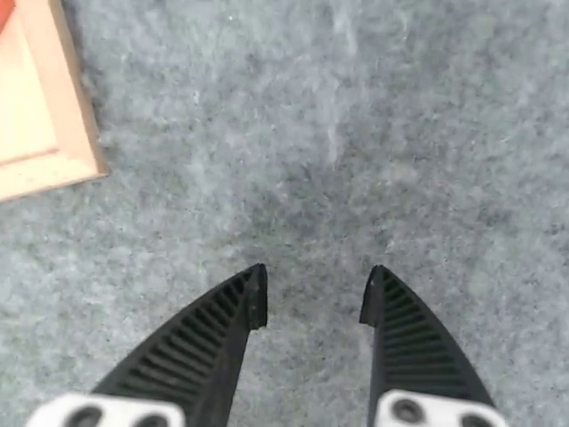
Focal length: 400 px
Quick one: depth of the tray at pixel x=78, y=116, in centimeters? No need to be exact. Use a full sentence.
From the lens, the tray at pixel x=78, y=116 is about 12 centimeters away.
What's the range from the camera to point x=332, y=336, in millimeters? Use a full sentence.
Measured from the camera, point x=332, y=336 is 138 millimeters away.
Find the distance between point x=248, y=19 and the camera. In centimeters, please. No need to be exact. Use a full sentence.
The camera sees point x=248, y=19 at a depth of 13 centimeters.
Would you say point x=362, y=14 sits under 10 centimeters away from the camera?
No
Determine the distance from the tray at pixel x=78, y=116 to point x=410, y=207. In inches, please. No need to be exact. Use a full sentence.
The segment joining the tray at pixel x=78, y=116 and point x=410, y=207 has a length of 4 inches.
